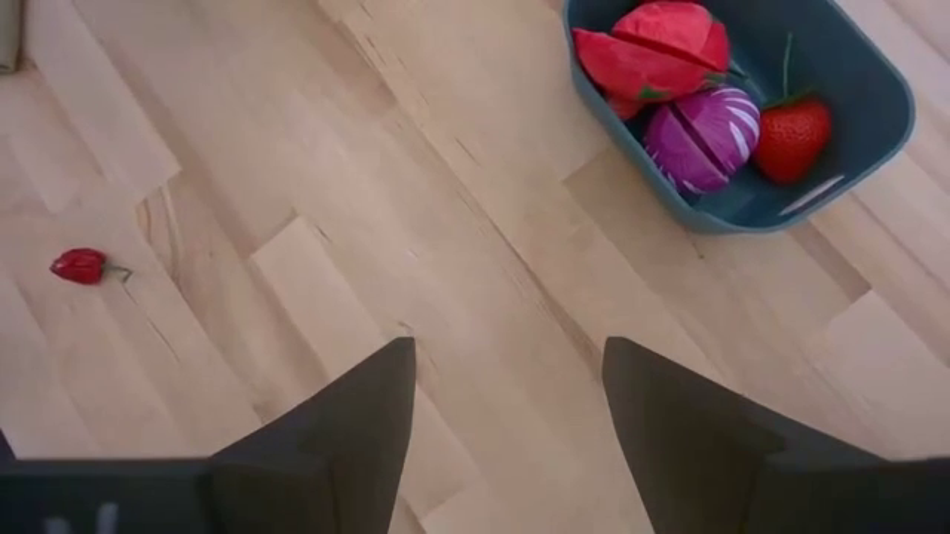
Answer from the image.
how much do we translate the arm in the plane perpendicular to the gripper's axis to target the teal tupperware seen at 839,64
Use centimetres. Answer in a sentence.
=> To point right at the teal tupperware seen at 839,64, I need to shift 16.3 centimeters to the right and 6.8 centimeters up.
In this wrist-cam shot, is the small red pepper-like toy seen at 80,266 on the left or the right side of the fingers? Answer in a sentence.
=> The side of the gripper that the small red pepper-like toy seen at 80,266 is on is the left.
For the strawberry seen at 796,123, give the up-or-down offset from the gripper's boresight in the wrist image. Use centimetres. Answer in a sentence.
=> Measured in the wrist cam image, the strawberry seen at 796,123's vertical distance from the end effector's aim line is 4.1 centimeters up.
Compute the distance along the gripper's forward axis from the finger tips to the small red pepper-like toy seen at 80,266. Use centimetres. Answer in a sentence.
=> The small red pepper-like toy seen at 80,266 lies ahead of the gripper tips, along the gripper axis, by 18.4 centimeters.
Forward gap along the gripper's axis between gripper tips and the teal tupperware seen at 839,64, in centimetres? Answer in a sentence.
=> The remaining forward travel before the fingers are even with the teal tupperware seen at 839,64 is 14.9 centimeters.
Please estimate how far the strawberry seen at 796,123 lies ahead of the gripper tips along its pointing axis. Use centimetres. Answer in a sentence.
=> Along the gripper's pointing direction, the strawberry seen at 796,123 lies ahead of the fingertips by 14.8 centimeters.
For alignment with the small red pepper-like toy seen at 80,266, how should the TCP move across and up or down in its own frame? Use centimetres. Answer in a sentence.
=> In the end effector's frame, pointing the fingers straight at the small red pepper-like toy seen at 80,266 calls for a shift of 25.6 centimeters to the left and 4.7 centimeters down.
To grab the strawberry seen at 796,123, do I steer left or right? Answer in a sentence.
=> The lateral correction needed for the strawberry seen at 796,123 is to the right.
